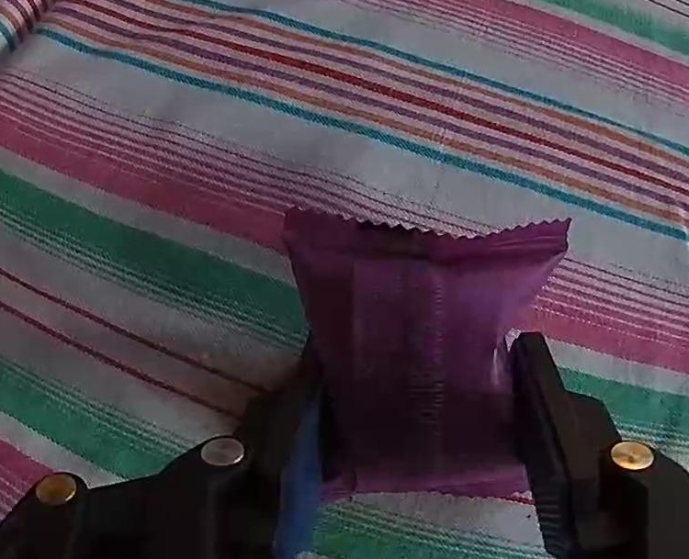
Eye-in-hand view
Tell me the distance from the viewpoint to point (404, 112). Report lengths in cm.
15.0
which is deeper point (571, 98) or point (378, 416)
point (571, 98)
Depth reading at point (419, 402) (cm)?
10.1
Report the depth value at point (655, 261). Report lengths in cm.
13.6
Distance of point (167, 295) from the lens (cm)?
13.0
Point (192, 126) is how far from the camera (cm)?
14.6
